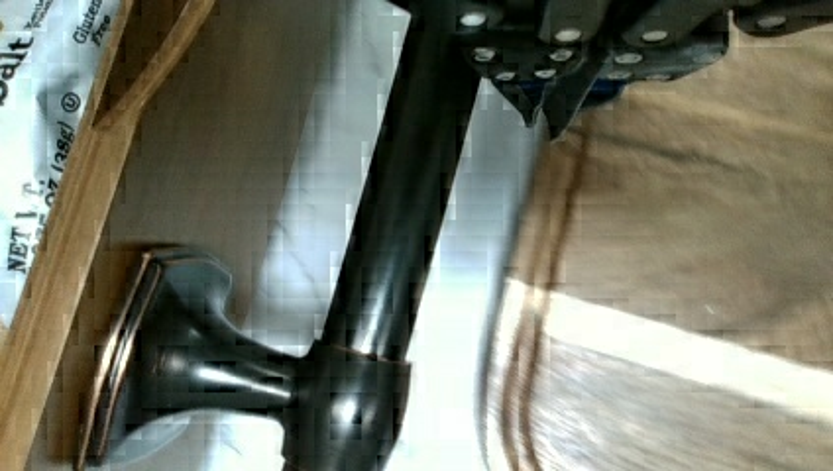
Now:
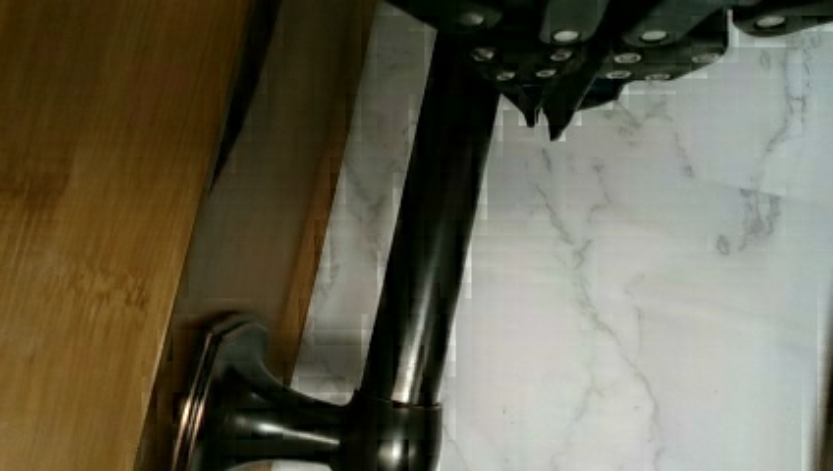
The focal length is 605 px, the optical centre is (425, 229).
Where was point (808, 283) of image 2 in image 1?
[488, 194]
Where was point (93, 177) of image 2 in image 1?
out of view
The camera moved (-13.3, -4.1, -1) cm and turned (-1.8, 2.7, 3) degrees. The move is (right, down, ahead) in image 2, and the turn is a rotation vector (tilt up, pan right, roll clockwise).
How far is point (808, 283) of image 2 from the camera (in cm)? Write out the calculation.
In image 1: (488, 194)
Lens distortion: small
Corrected for the turn = (488, 194) rotated by (1.8, -2.7, -3) degrees = (457, 173)
Disparity in x = 457 - 808 = -351 px
Pixels from centre = 457 - 425 = 32 px
Depth = (focal length × move right - pixels from centre × move ahead) / disparity = (605 × (-13.3) - 32 × (-1)) / (-351) = (-8046.5 - (-32)) / (-351) = -8014.5 / (-351) = 22.8 cm
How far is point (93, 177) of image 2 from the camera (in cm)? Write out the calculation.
In image 1: out of view, so can't triangulate
Depth by eye ≈ 11.7 cm
